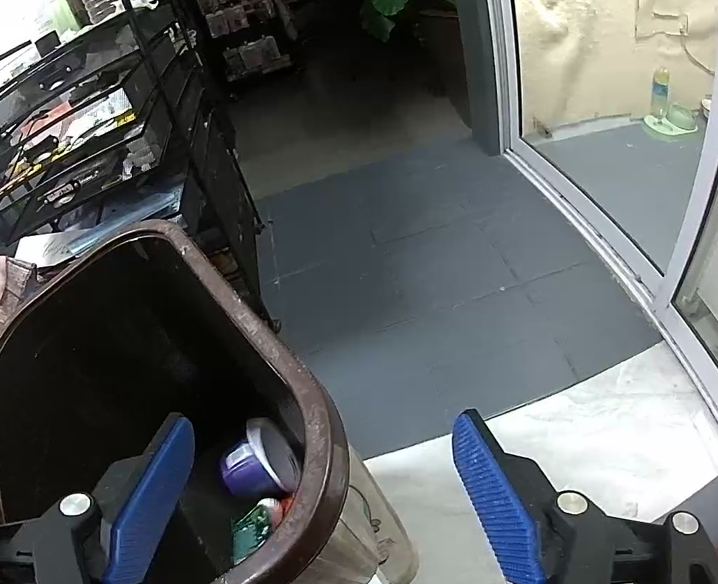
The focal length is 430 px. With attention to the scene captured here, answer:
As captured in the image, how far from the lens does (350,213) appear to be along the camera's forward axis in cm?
137.2

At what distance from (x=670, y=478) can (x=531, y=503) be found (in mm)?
856

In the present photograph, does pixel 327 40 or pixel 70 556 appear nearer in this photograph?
pixel 70 556

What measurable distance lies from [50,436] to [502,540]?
0.36 meters

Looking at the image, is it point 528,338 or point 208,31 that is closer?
point 528,338

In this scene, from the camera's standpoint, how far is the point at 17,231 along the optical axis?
0.53 metres

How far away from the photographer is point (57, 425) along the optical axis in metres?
0.30

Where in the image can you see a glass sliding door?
(622, 67)

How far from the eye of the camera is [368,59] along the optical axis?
2.64 metres

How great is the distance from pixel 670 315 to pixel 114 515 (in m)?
1.05

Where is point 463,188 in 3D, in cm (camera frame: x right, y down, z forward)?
(34.5, -33.9, 134.9)

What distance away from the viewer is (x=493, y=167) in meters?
1.40

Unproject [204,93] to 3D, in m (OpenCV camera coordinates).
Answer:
(-0.390, -0.522, 0.981)

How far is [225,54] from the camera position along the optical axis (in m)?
2.58

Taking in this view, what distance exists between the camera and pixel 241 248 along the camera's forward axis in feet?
3.10

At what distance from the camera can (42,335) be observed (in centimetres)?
29.4

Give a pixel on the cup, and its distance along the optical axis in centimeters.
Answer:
(256, 462), 41.5 centimeters

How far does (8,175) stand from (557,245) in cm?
126.0

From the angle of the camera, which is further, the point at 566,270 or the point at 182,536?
the point at 566,270
